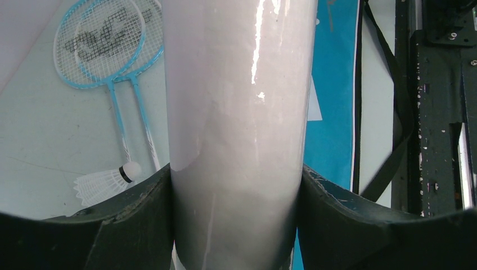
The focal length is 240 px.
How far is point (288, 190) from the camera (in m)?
0.10
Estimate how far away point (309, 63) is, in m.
0.09
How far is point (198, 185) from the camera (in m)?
0.09
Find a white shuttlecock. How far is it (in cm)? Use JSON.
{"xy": [98, 185], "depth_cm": 31.8}
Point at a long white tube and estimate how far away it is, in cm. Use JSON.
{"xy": [239, 42], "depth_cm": 7.7}
